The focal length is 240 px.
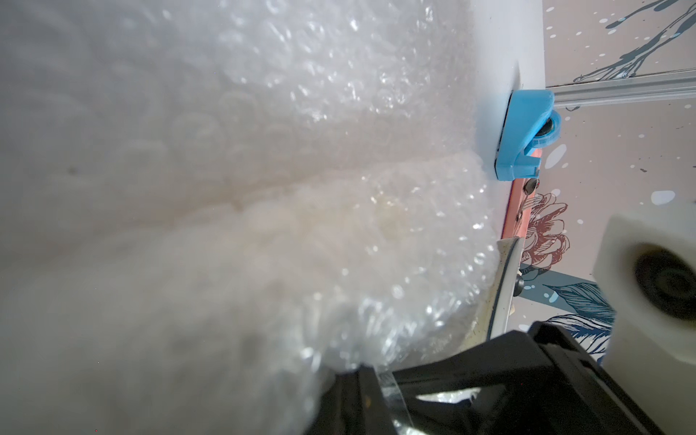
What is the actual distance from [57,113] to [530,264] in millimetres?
852

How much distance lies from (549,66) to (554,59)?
0.020 meters

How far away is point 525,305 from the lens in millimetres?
671

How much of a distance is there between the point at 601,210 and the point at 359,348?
79.1 cm

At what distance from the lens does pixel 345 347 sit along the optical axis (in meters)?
0.084

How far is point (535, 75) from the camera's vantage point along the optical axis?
43.4 cm

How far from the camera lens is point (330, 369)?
0.077 meters

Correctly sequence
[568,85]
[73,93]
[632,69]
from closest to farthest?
[73,93] → [632,69] → [568,85]

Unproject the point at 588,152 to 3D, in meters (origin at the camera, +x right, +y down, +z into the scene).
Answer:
(0.607, -0.145, 0.613)

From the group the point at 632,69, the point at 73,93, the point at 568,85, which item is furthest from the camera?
the point at 568,85

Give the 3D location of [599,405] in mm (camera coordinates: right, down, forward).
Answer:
(94, 67, 90)

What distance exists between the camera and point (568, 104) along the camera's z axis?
64.2 cm

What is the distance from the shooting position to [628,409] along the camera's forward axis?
9.1cm

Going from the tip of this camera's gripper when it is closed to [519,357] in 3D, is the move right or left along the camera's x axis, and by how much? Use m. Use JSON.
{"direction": "right", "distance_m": 0.075}

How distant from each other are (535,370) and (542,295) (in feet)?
2.342

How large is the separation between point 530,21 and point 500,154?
0.618ft

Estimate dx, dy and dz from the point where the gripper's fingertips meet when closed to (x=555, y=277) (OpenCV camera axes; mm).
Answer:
(542, 103, 538)

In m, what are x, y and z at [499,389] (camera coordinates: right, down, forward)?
(0.070, 0.075, 0.112)

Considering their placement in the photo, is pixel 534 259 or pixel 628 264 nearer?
pixel 628 264

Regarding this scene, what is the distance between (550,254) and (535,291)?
0.100 meters

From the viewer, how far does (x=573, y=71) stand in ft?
1.885

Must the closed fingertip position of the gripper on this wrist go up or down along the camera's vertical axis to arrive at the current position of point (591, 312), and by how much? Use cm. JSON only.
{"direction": "down", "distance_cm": 17.2}

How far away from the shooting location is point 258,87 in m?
0.063

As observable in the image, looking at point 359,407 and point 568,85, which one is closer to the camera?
point 359,407

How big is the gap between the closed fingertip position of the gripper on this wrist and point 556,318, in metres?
0.782

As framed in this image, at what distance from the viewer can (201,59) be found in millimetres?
53

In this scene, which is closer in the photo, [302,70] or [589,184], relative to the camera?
[302,70]
